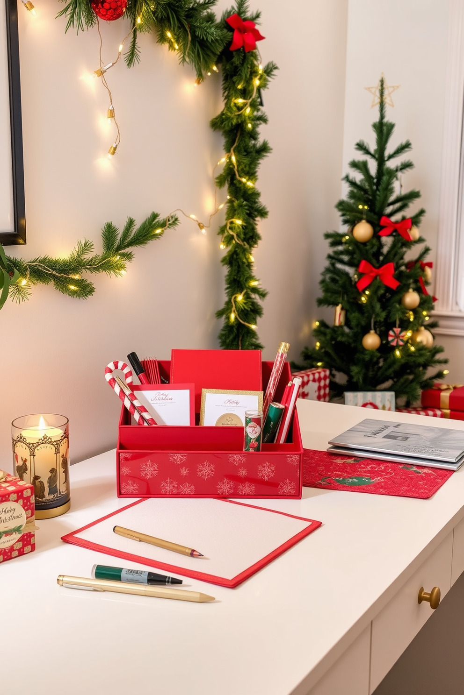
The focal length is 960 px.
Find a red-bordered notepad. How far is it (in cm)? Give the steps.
Position in the image: (199, 531)
Opposite edges: (62, 537), (314, 529)
Size in the image = sqrt((314 - 62)^2 + (537 - 529)^2) = 252 px
Physical size: about 24.8 cm
Depth = focal length * physical size / size in the image = 960 * 24.8 / 252 = 94.5 cm
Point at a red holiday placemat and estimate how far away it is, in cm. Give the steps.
Position in the image: (369, 475)
Opposite edges: (302, 467), (443, 482)
Size in the image = sqrt((443 - 302)^2 + (482 - 467)^2) = 142 px
Physical size: about 16.0 cm
Depth = focal length * physical size / size in the image = 960 * 16.0 / 142 = 108.2 cm
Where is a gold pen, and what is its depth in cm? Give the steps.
Position in the image: (131, 589)
Opposite edges: (56, 579), (213, 599)
Size in the image = sqrt((213 - 56)^2 + (599 - 579)^2) = 158 px
Physical size: about 13.9 cm
Depth = focal length * physical size / size in the image = 960 * 13.9 / 158 = 84.5 cm
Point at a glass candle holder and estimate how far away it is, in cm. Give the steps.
Position in the image: (43, 460)
Opposite edges: (35, 415), (54, 515)
Size in the image = sqrt((54 - 35)^2 + (515 - 415)^2) = 102 px
Physical size: about 10.4 cm
Depth = focal length * physical size / size in the image = 960 * 10.4 / 102 = 97.9 cm
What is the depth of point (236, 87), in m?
1.379
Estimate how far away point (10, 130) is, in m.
1.049
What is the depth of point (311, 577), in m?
0.873
